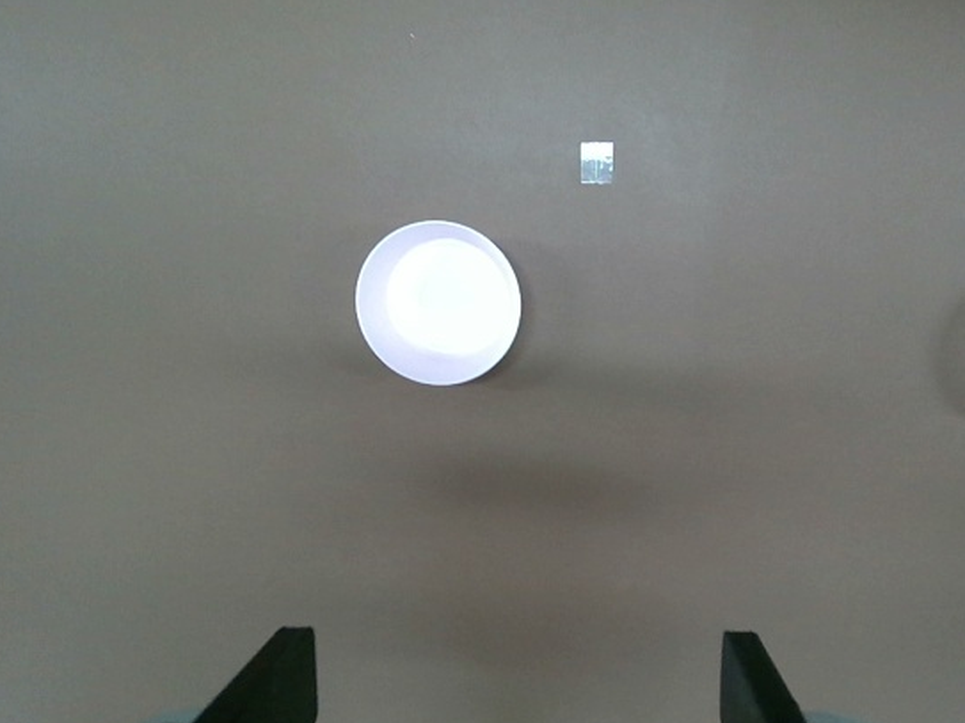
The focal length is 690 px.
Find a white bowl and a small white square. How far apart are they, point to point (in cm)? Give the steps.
White bowl: pixel (436, 292), depth: about 53.8 cm
Small white square: pixel (598, 155), depth: about 51.8 cm
Gap in the image plane: about 16.1 cm
Depth gap = 53.8 - 51.8 = 2.0 cm
Straight-line distance = sqrt(gap in the image plane^2 + depth gap^2) = sqrt(16.1^2 + 2.0^2) = 16.2 cm
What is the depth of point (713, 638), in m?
0.606
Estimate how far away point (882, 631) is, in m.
0.605
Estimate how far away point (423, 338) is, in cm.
54.3
